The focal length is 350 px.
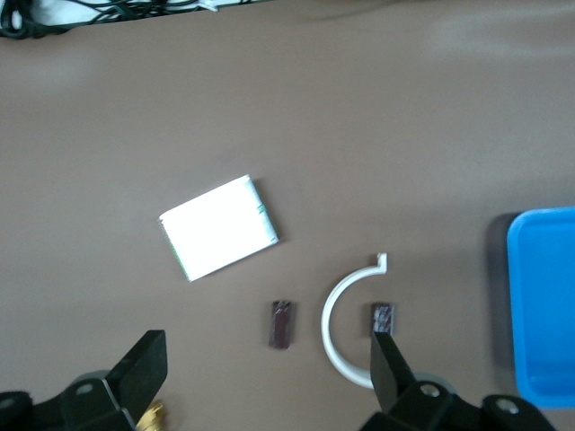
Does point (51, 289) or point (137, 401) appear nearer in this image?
point (137, 401)

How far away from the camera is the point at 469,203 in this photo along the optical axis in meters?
0.486

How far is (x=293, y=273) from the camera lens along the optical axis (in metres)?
0.499

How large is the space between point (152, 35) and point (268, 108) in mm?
201

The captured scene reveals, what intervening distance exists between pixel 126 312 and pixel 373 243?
1.228 feet

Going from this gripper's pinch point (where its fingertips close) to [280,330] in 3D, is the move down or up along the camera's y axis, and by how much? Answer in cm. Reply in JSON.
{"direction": "down", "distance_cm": 9.1}

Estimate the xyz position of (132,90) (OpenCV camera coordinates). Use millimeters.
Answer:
(-230, -188, 505)

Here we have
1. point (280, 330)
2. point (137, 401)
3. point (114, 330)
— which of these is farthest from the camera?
point (114, 330)

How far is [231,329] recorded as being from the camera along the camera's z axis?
50.5 centimetres

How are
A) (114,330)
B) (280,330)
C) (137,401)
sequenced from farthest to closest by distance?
(114,330)
(280,330)
(137,401)

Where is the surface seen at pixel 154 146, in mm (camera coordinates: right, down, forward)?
(-198, -105, 504)

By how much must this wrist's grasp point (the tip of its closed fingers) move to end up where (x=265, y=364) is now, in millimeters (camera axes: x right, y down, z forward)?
(-26, 148, 339)

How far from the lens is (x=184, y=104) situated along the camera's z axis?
502 mm

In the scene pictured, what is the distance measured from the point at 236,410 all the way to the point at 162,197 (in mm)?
330

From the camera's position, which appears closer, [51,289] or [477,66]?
[477,66]

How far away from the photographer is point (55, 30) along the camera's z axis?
0.500 m

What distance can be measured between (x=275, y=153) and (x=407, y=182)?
0.191 m

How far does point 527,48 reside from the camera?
479mm

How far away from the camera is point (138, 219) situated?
50.7cm

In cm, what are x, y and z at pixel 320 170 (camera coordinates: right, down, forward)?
(4.2, -7.0, 49.5)

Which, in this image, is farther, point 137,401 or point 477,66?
point 477,66

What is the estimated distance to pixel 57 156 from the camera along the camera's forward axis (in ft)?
1.676

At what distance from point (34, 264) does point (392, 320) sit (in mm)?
526

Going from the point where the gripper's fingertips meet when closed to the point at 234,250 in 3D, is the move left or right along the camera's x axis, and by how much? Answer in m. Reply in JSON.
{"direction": "left", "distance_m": 0.065}

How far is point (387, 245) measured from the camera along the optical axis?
0.493 metres

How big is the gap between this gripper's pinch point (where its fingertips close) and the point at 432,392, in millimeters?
82

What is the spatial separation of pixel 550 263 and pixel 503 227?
81 millimetres
